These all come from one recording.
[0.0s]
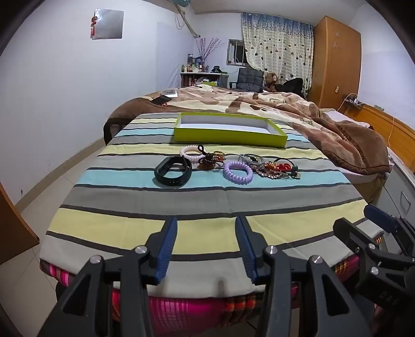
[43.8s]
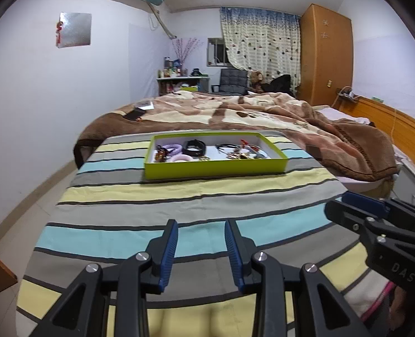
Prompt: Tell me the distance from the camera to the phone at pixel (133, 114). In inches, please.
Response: I'd estimate 34.8 inches.

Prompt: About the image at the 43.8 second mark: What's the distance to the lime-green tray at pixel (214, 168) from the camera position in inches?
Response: Somewhere near 11.9 inches.

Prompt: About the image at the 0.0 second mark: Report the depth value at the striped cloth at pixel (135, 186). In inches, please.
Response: The camera is 8.8 inches from the striped cloth at pixel (135, 186).

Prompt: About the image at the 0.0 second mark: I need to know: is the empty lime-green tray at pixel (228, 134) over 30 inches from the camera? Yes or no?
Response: No.

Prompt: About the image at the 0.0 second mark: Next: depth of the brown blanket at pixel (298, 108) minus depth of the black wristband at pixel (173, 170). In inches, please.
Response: It's 33.6 inches deeper.

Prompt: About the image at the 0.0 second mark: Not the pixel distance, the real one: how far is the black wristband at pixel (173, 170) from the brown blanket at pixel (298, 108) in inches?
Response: They're about 53.0 inches apart.

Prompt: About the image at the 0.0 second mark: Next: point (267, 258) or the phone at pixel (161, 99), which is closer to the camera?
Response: Point (267, 258) is nearer the lens.

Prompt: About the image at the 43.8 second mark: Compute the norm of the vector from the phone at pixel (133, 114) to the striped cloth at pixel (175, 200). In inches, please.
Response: Looks like 32.2 inches.

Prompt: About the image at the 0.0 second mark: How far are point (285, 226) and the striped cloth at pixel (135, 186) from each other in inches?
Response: Best guess: 8.6 inches.

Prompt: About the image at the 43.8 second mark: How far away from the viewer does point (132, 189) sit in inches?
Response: Point (132, 189) sits about 10.5 inches away.

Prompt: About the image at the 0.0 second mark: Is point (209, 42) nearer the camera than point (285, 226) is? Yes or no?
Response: No.

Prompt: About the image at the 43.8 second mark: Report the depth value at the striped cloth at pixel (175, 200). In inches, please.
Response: 9.8 inches, roughly.

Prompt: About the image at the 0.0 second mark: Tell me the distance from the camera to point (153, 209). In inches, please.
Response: Depth: 7.6 inches.

